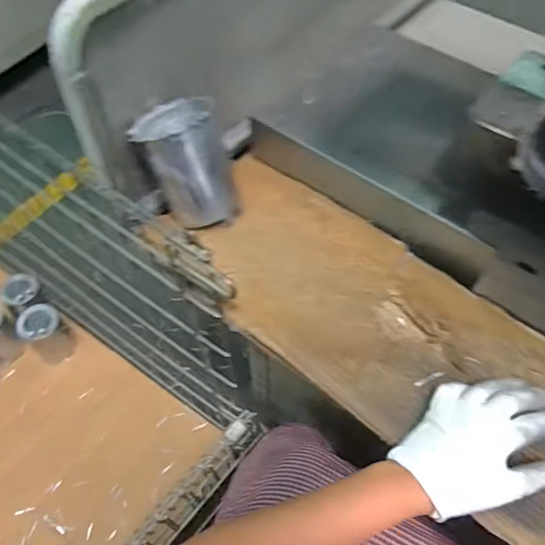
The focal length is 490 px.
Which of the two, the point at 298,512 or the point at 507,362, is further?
the point at 507,362

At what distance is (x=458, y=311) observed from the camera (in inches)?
21.32

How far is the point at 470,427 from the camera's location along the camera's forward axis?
422 millimetres

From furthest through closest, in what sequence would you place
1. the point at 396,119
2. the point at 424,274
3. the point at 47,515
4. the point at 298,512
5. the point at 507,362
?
the point at 47,515 > the point at 396,119 > the point at 424,274 > the point at 507,362 > the point at 298,512

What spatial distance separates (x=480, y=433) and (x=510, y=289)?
18.2 centimetres

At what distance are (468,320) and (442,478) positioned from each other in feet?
0.608

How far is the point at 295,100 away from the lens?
2.246ft

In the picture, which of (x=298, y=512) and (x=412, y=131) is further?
(x=412, y=131)

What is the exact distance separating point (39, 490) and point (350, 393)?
789 millimetres

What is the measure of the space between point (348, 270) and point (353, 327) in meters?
0.077

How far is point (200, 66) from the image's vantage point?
2.175 ft

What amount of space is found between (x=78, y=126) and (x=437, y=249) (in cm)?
39.8

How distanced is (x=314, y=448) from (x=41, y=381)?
2.343ft

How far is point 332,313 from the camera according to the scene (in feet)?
1.786

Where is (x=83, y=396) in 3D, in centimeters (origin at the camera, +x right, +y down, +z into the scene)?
(-42.3, 28.3, 104.5)

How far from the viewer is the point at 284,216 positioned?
2.074 ft

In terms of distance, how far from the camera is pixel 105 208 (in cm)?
56.7

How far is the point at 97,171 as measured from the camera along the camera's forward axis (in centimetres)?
56.0

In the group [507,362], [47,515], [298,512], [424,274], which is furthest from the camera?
[47,515]

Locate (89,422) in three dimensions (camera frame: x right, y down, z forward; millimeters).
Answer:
(-399, 330, 1009)

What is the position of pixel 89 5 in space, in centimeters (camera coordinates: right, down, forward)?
(-15.8, -21.8, 47.2)

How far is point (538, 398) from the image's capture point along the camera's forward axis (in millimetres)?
435

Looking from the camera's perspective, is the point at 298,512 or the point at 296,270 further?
the point at 296,270
